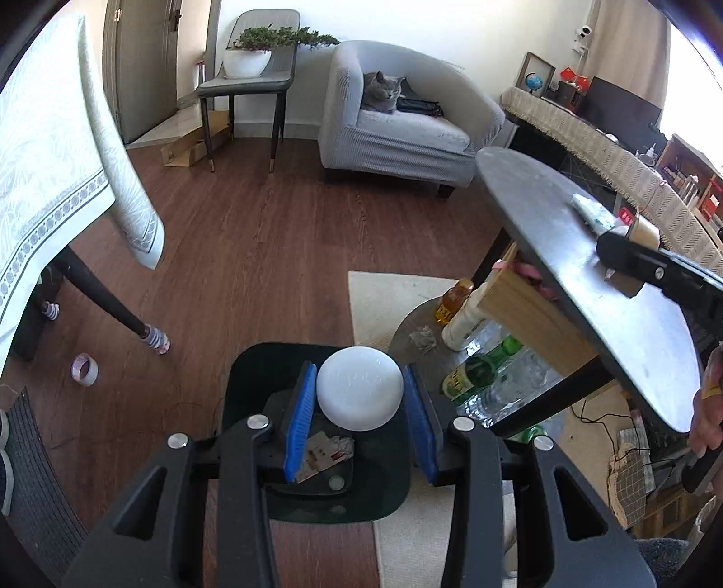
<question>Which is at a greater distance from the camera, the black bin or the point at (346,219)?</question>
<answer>Farther: the point at (346,219)</answer>
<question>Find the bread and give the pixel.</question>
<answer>This photo doesn't show any bread.</answer>
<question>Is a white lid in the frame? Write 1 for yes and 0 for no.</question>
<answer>1</answer>
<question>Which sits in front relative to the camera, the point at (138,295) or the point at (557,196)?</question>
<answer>It's the point at (557,196).</answer>
